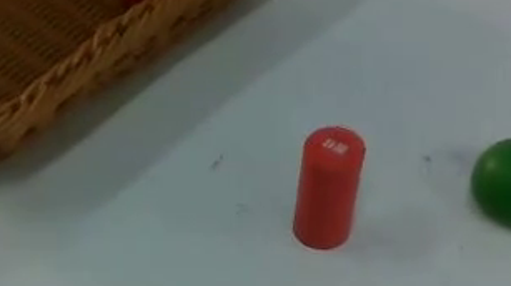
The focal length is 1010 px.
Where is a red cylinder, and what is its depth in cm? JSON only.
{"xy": [333, 152], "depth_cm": 47.4}
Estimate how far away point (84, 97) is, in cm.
59.0
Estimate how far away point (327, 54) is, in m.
0.616
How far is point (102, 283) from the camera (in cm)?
50.8
